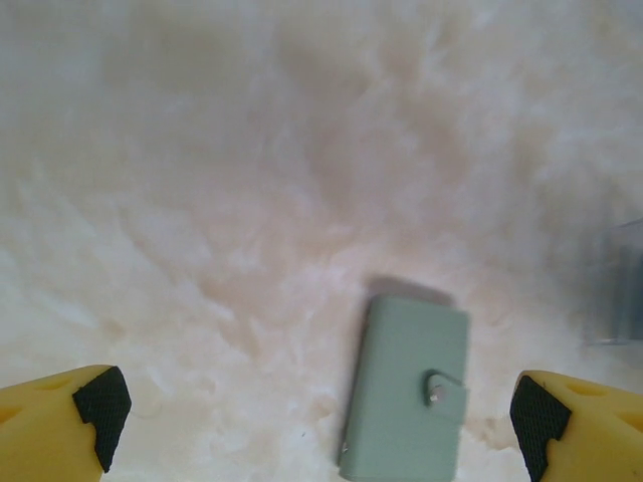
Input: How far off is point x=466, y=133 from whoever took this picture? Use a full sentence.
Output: Measured from the camera, point x=466, y=133 is 30.1 cm away.
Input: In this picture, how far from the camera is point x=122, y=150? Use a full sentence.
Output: The camera is separated from point x=122, y=150 by 20.6 cm.
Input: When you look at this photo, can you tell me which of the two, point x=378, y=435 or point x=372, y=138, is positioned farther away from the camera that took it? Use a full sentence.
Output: When point x=378, y=435 and point x=372, y=138 are compared by camera distance, the farther is point x=372, y=138.
